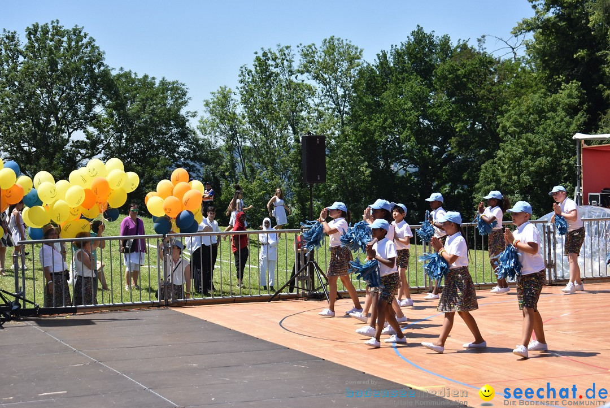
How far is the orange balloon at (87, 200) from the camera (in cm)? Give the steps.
Endpoints: (90, 189), (86, 209)
True span ≈ 37.7 cm
Apparent span = √((90 − 86)² + (209 − 189)²) = 20 px
Focal length ≈ 670 px
Distance from the camera = focal length × true span / apparent span = 670 × 37.7 / 20 = 1263.0 cm
